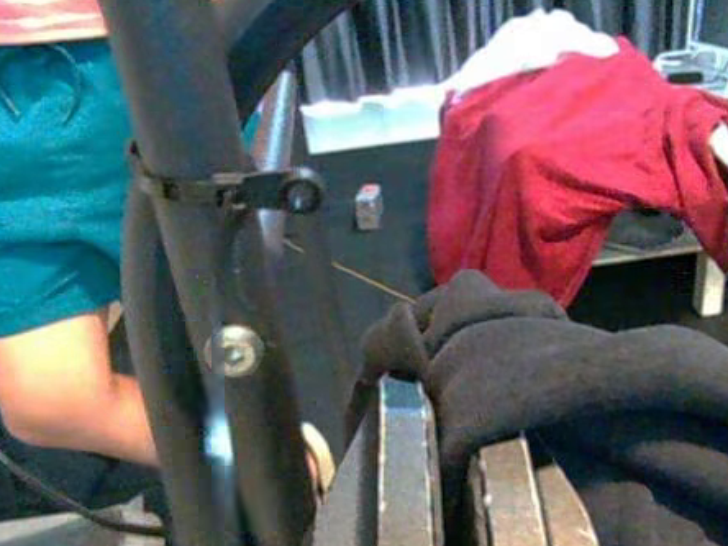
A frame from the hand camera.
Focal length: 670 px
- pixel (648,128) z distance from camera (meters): 1.30
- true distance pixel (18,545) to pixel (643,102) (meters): 1.34
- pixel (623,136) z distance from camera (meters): 1.29
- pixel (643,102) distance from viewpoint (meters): 1.38
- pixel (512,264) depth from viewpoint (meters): 1.26
